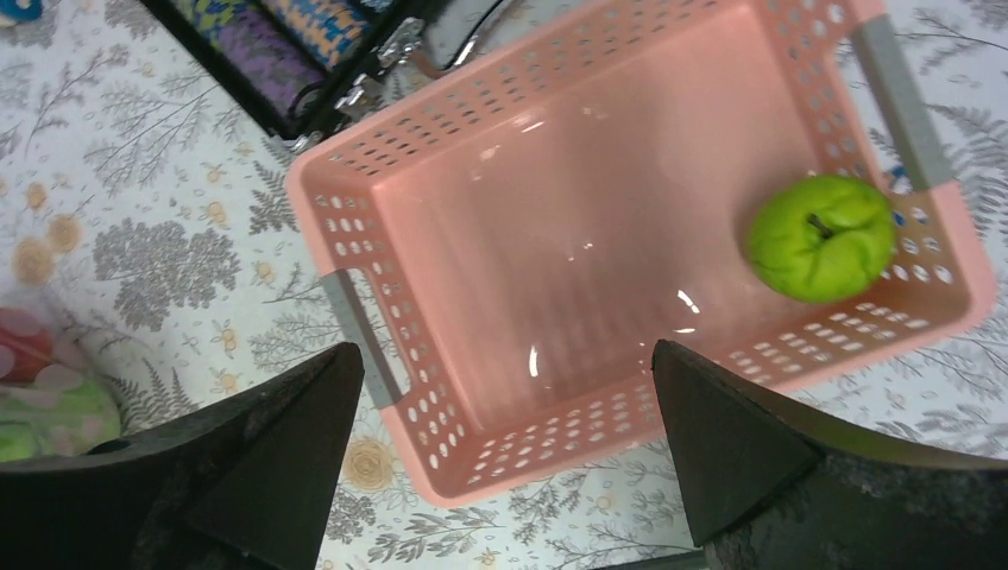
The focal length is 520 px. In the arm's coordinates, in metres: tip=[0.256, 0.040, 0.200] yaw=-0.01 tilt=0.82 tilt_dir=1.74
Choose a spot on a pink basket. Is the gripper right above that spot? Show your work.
Pink basket: pixel (536, 201)
Spot straight below the gripper: (565, 297)
Offset right in the image ~ -0.019 m
Offset up in the image ~ 0.063 m
Image right, in the arm's axes = (cos(yaw), sin(yaw)) = (cos(-0.01), sin(-0.01)) = (1.000, -0.010)
Image up, in the arm's axes = (-sin(yaw), cos(yaw)) = (0.010, 1.000)
Move = offset right * image right + offset up * image up = -0.019 * (1.000, -0.010) + 0.063 * (0.010, 1.000) = (-0.018, 0.063) m
Target = tip + move = (0.256, 0.040) + (-0.018, 0.063) = (0.238, 0.103) m
Distance to move = sqrt((-0.018)**2 + 0.063**2) = 0.066 m
Lined up (within 0.02 m)? 0.066 >= 0.02, so no
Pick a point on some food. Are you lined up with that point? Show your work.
Food: pixel (820, 232)
Spot straight below the gripper: (565, 297)
Offset right in the image ~ 0.132 m
Offset up in the image ~ 0.038 m
Image right, in the arm's axes = (cos(yaw), sin(yaw)) = (cos(-0.01), sin(-0.01)) = (1.000, -0.010)
Image up, in the arm's axes = (-sin(yaw), cos(yaw)) = (0.010, 1.000)
Move = offset right * image right + offset up * image up = 0.132 * (1.000, -0.010) + 0.038 * (0.010, 1.000) = (0.132, 0.037) m
Target = tip + move = (0.256, 0.040) + (0.132, 0.037) = (0.388, 0.077) m
Distance to move = sqrt(0.132**2 + 0.037**2) = 0.137 m
Lined up (within 0.02 m)? 0.137 >= 0.02, so no
